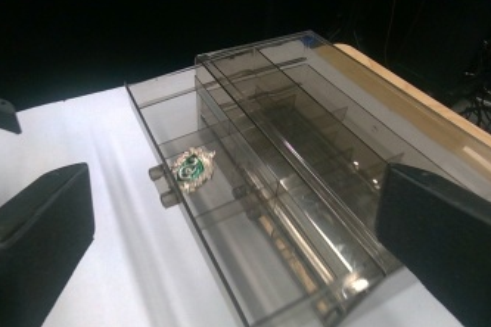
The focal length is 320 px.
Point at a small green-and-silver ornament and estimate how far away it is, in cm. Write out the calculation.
Location: (192, 168)
Edge pixels: (185, 152), (205, 182)
Apparent size = sqrt((205 - 185)**2 + (182 - 152)**2) = 36 px
True size ~ 2.8 cm
Distance = focal length * true size / apparent size = 320 * 2.8 / 36 = 24.9 cm
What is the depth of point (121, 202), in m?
0.319
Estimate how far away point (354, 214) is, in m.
0.184
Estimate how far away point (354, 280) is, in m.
0.161
